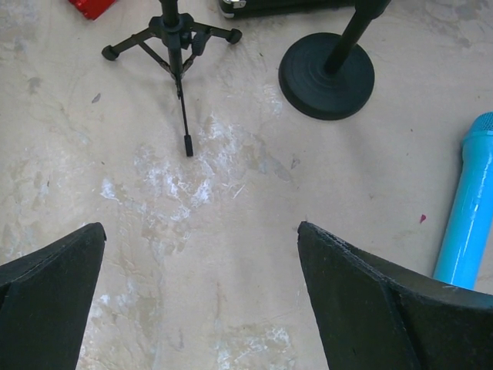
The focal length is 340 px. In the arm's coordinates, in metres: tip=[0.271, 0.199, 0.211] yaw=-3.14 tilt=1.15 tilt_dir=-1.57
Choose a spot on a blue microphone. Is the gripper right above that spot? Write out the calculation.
Blue microphone: at (492, 144)
Going straight down, the gripper lands at: (197, 280)
Offset right in the image: about 0.296 m
Offset up in the image: about 0.128 m
Image right, in the arm's axes = (cos(yaw), sin(yaw)) = (cos(-3.14), sin(-3.14)) = (-1.000, -0.002)
Image up, in the arm's axes = (-sin(yaw), cos(yaw)) = (0.002, -1.000)
Move = offset right * image right + offset up * image up = 0.296 * (-1.000, -0.002) + 0.128 * (0.002, -1.000) = (-0.296, -0.129) m
Goal = tip + move = (0.271, 0.199) + (-0.296, -0.129) = (-0.025, 0.070) m
Length of the move = sqrt((-0.296)^2 + (-0.129)^2) = 0.323 m
Lined up (within 0.02 m)? 0.323 >= 0.02, so no
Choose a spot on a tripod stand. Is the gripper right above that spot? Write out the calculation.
Tripod stand: at (172, 27)
Going straight down, the gripper lands at: (197, 280)
Offset right in the image: about -0.024 m
Offset up in the image: about 0.211 m
Image right, in the arm's axes = (cos(yaw), sin(yaw)) = (cos(-3.14), sin(-3.14)) = (-1.000, -0.002)
Image up, in the arm's axes = (-sin(yaw), cos(yaw)) = (0.002, -1.000)
Move = offset right * image right + offset up * image up = -0.024 * (-1.000, -0.002) + 0.211 * (0.002, -1.000) = (0.024, -0.211) m
Goal = tip + move = (0.271, 0.199) + (0.024, -0.211) = (0.295, -0.012) m
Length of the move = sqrt(0.024^2 + (-0.211)^2) = 0.212 m
Lined up (within 0.02 m)? 0.212 >= 0.02, so no
